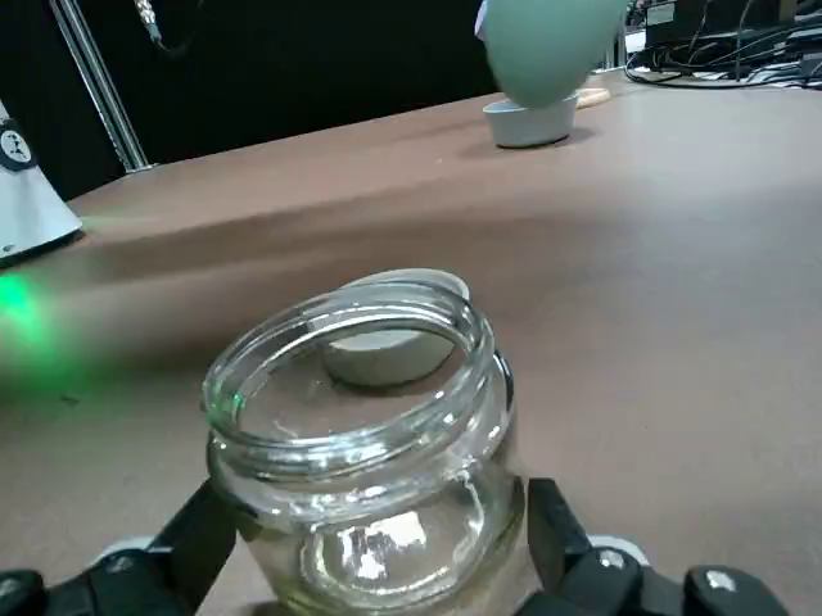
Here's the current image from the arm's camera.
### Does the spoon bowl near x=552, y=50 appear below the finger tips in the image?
no

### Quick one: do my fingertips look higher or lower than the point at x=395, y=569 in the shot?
higher

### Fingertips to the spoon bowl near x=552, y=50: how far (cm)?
35.2 cm

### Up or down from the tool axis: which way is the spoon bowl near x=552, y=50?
up

